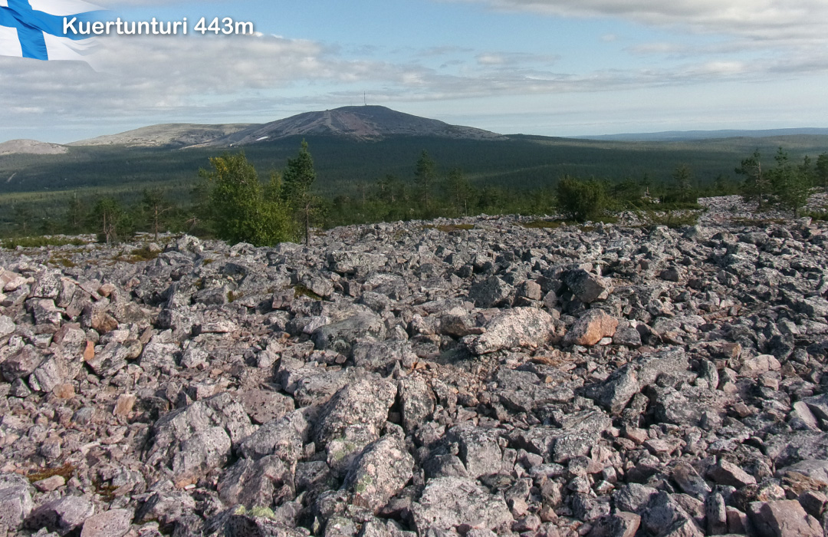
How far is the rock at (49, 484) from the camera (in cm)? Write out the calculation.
Edge pixels: (36, 488), (65, 479)
Actual span ~ 35.7 cm
Span in the image = sqrt((65 - 36)**2 + (488 - 479)**2) = 30 px
Focal length ~ 600 px
Distance from the camera = focal length * actual span / span in the image = 600 * 35.7 / 30 = 714.0 cm
